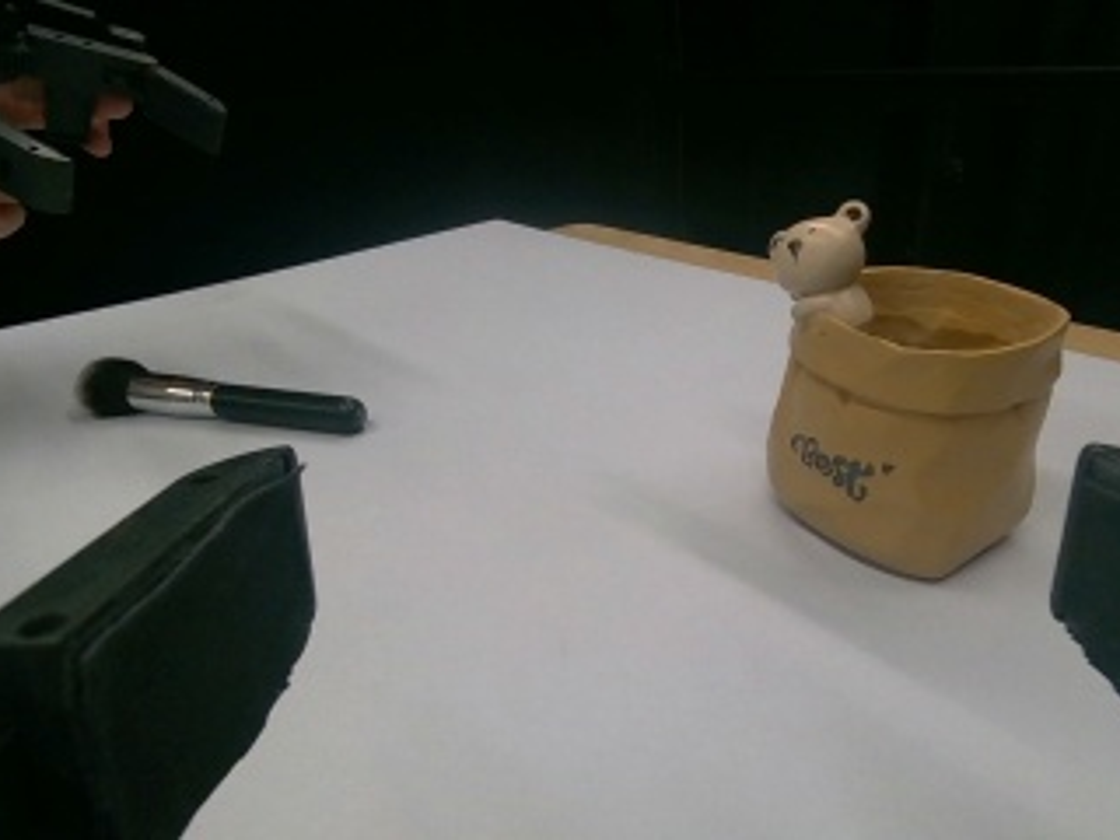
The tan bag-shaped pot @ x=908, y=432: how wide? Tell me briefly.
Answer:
The physical width of the tan bag-shaped pot @ x=908, y=432 comes out to 7.5 cm.
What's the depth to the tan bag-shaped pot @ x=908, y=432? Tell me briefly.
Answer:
In camera coordinates, the tan bag-shaped pot @ x=908, y=432 has a depth of 21.4 cm.
